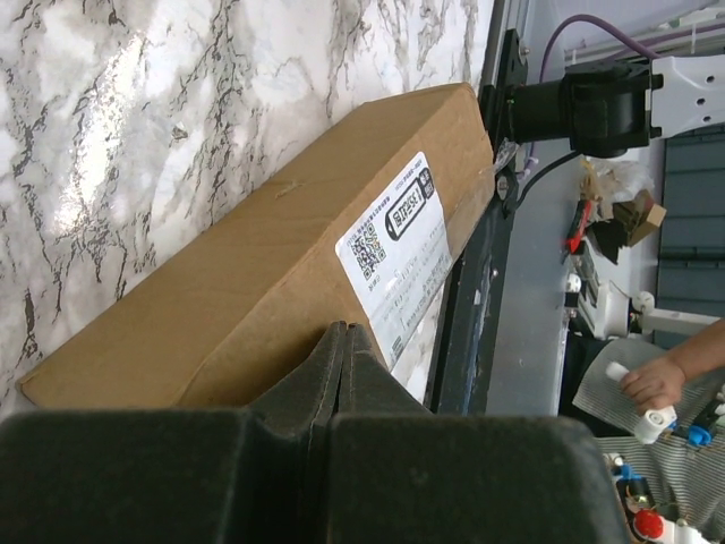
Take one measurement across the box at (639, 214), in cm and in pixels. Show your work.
Physical size ~ 15.5 cm
Endpoints: (632, 200), (650, 233)
Size in pixels = sqrt((650 - 632)**2 + (233 - 200)**2) = 38 px
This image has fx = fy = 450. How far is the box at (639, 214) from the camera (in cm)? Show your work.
Distance = focal length * physical size / size in pixels = 450 * 15.5 / 38 = 183.6 cm
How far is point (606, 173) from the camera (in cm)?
97.9
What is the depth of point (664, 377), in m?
0.867
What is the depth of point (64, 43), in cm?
14.4
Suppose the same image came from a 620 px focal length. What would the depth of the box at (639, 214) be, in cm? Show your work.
Distance = focal length * physical size / size in pixels = 620 * 15.5 / 38 = 252.9 cm
